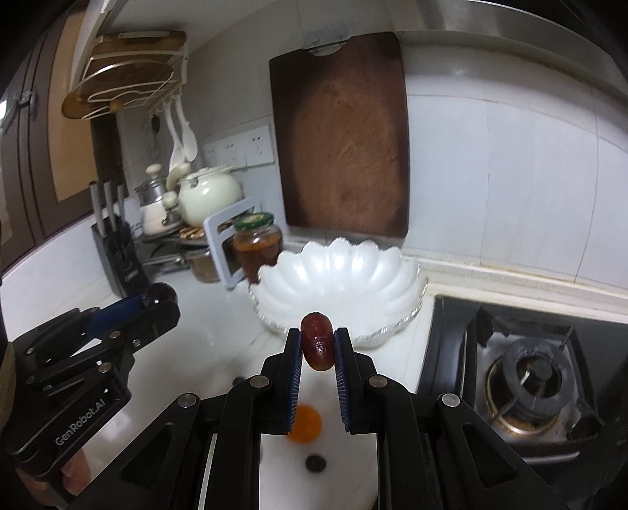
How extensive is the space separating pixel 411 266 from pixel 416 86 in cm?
32.4

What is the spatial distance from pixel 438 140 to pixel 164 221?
0.641 meters

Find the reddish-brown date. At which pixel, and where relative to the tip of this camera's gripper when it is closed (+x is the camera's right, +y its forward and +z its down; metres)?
[318,341], offset (0.000, -0.016, -0.002)

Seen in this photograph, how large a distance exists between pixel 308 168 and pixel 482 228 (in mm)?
356

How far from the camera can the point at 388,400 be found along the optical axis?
0.223ft

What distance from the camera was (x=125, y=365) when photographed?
0.079m

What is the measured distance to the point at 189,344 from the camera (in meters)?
0.372

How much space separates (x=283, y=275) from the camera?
0.461 meters

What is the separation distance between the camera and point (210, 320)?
0.427m

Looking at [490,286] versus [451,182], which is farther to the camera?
[490,286]

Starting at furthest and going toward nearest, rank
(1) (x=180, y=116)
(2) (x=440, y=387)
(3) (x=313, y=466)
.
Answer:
1. (1) (x=180, y=116)
2. (2) (x=440, y=387)
3. (3) (x=313, y=466)

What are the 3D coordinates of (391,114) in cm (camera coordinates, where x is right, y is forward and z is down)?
(12.2, 32.5, -25.6)

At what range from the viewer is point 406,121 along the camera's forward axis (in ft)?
1.049

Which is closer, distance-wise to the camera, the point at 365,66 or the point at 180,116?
the point at 365,66

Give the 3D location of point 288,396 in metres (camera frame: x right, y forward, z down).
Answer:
(-0.010, 0.074, 0.043)

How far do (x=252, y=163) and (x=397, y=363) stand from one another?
0.521 meters

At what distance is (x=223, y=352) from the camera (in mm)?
353

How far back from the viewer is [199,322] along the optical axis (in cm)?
42.4
